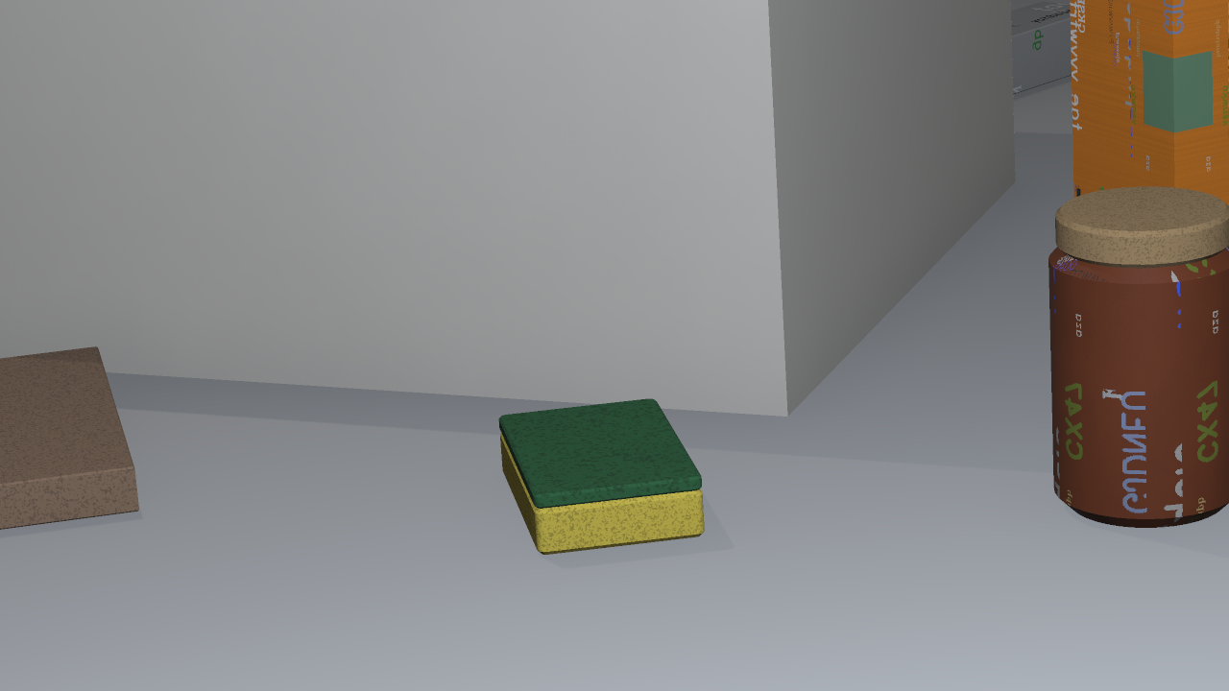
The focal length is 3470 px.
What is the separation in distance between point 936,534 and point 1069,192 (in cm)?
51.5

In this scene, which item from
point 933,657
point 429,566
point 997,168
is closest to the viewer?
point 933,657

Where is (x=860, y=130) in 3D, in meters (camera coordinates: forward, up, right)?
(1.627, 0.101, 0.115)

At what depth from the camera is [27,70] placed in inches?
64.34

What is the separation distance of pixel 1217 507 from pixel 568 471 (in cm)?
26.2

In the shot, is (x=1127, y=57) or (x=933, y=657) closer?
(x=933, y=657)

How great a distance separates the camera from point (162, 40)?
160.3cm

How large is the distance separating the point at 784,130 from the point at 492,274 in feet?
0.51

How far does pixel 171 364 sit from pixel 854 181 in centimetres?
33.6

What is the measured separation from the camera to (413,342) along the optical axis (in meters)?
1.60

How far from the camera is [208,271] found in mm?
1632

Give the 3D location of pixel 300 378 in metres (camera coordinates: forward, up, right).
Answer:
(1.632, -0.016, -0.148)

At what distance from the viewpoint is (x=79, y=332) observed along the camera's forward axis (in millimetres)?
1669

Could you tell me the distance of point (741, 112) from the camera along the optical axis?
1.51 metres

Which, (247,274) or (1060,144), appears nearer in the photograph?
(247,274)

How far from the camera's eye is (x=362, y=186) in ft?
5.21

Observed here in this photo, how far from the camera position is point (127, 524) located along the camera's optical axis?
4.808 feet
